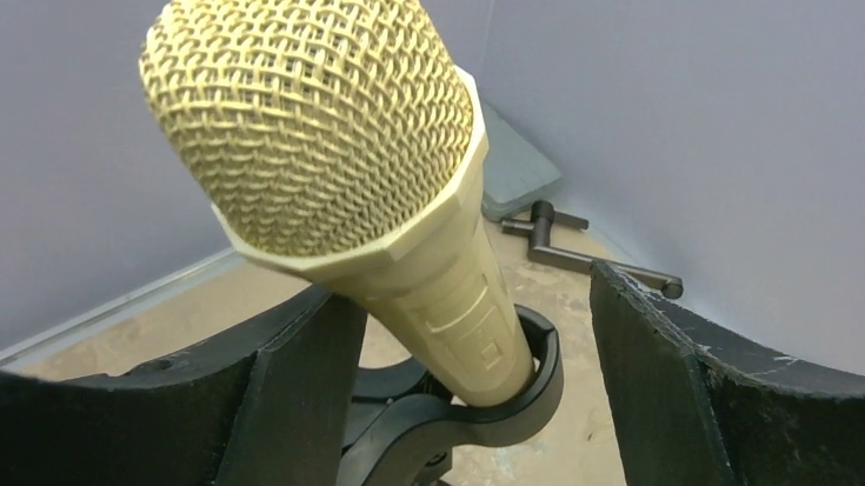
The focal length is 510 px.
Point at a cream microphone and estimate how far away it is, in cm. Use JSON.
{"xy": [314, 98], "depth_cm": 6.4}
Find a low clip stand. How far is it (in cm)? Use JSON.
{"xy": [550, 255], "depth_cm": 62.5}
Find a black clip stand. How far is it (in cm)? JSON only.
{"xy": [407, 424], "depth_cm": 17.4}
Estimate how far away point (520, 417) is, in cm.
17.9
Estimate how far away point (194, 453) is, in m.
0.059
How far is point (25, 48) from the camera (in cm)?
38.1
